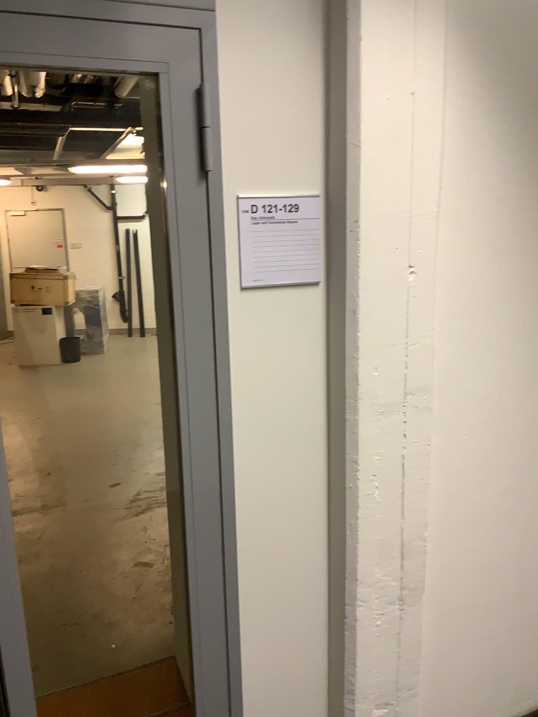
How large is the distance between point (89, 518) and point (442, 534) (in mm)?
2964

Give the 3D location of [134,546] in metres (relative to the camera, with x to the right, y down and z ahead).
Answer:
(-0.83, 1.21, 3.69)

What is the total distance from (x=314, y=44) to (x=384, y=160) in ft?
1.03

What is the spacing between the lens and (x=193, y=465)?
58.2 inches

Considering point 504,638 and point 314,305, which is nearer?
point 314,305

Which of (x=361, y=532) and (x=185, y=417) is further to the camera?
(x=361, y=532)

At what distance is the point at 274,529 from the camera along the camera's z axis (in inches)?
63.2

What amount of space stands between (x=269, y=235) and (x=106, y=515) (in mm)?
3187

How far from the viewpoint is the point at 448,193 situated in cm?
149

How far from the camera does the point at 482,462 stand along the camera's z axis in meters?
1.71

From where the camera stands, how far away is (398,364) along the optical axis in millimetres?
1503

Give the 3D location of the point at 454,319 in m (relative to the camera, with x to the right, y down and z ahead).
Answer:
(0.49, -0.08, 1.57)

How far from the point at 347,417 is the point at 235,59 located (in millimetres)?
879

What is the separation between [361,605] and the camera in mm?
1616

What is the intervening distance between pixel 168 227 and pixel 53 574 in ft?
8.83

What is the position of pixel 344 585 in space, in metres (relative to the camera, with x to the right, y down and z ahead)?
(0.21, 0.64, 1.62)

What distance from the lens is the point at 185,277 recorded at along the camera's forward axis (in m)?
1.39

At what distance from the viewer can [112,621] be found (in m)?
3.00

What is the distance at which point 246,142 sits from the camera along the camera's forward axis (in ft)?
4.52

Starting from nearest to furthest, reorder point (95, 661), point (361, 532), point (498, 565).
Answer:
point (361, 532) → point (498, 565) → point (95, 661)

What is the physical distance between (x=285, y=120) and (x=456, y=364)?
2.53 ft

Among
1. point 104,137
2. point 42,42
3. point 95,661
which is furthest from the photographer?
point 104,137

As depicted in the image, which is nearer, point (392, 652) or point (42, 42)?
point (42, 42)
